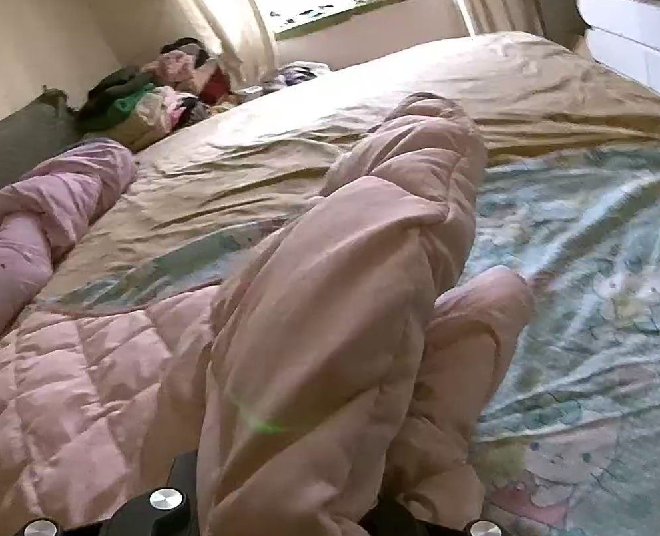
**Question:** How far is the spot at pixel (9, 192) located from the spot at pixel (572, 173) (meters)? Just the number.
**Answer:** 1.269

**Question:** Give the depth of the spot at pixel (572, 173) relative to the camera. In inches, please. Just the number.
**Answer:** 17.4

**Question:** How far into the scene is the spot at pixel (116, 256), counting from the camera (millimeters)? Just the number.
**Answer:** 811

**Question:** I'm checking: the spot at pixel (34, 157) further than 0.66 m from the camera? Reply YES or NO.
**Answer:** YES

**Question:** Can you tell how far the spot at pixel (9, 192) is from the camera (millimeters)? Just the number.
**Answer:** 877

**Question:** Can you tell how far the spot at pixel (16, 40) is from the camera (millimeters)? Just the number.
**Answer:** 1684

